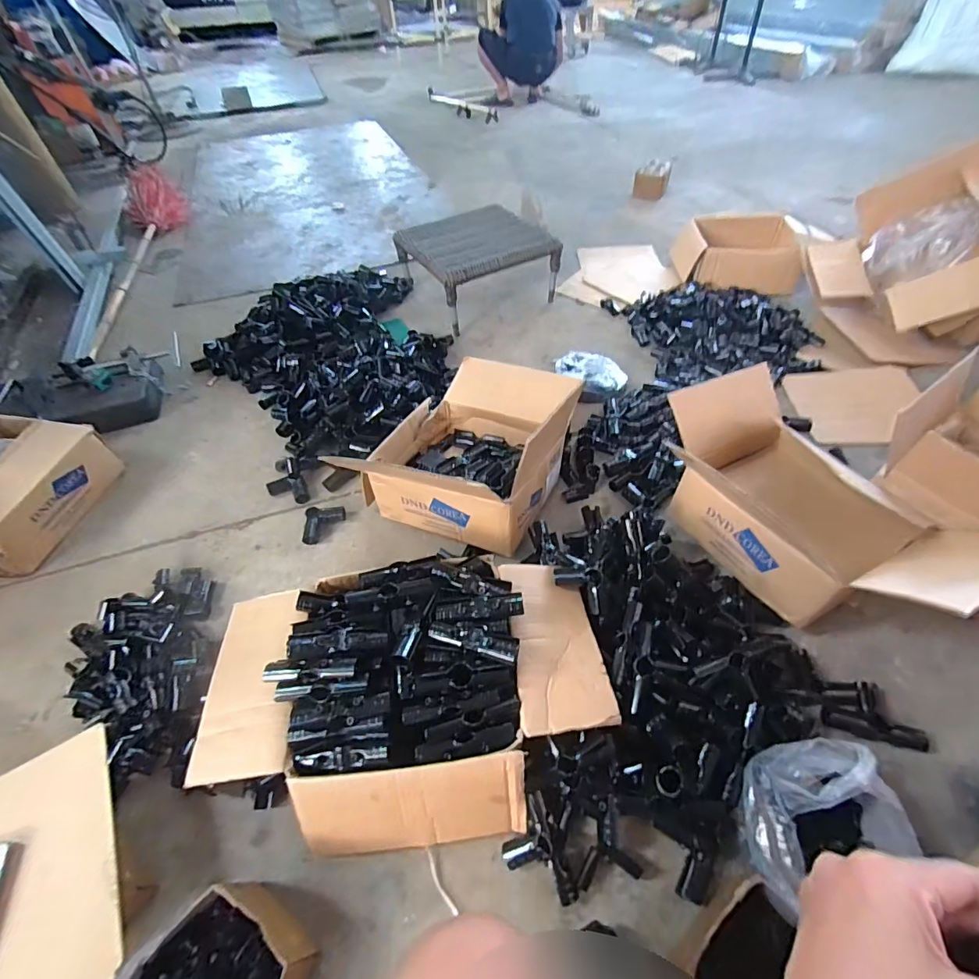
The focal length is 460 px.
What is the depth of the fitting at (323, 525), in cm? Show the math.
Edge pixels: (305, 519), (346, 519)
Actual span ≈ 8.8 cm
Span in the image = 346 - 305 = 41 px
Depth = focal length * actual span / span in the image = 460 * 8.8 / 41 = 98.7 cm
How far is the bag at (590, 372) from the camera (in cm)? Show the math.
Edge pixels: (554, 366), (627, 377)
Actual span ≈ 20.5 cm
Span in the image = sqrt((627 - 554)^2 + (377 - 366)^2) = 74 px
Depth = focal length * actual span / span in the image = 460 * 20.5 / 74 = 127.4 cm
